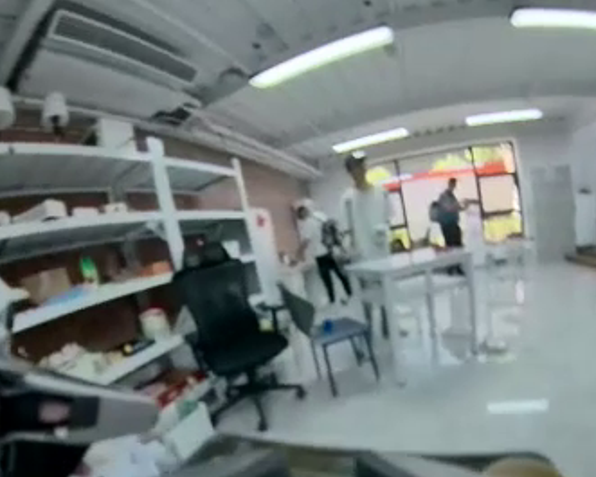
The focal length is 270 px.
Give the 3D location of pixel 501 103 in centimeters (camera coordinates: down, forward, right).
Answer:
(-221.2, 342.6, 289.3)

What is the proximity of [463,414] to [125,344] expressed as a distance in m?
2.121

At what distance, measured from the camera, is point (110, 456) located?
2.947 ft

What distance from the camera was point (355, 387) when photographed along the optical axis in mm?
1577

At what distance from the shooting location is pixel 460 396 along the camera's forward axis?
1190mm

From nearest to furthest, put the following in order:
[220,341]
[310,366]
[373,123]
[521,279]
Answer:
[220,341] → [310,366] → [521,279] → [373,123]

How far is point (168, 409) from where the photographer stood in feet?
4.647

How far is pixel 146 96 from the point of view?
2.201 meters

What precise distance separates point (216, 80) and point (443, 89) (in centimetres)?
289.0

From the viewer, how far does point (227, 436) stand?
1.458 ft

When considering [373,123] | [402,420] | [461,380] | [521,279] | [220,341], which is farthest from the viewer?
[373,123]

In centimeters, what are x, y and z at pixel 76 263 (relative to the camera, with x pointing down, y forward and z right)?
(8.6, 172.7, -162.1)

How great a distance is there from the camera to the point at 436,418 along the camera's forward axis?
3.513ft

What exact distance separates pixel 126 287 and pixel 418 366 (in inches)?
78.77

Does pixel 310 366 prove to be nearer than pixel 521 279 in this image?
Yes

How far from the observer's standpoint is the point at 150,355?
1.458 meters

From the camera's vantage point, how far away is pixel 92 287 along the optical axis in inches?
52.91

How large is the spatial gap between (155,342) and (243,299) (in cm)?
66.9

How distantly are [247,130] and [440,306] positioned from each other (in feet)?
11.807

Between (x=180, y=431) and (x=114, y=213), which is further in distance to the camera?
(x=114, y=213)

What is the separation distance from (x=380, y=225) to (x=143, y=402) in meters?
2.248

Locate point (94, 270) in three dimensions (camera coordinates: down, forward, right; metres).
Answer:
(0.130, 1.503, -1.270)

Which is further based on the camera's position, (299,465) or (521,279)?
(521,279)
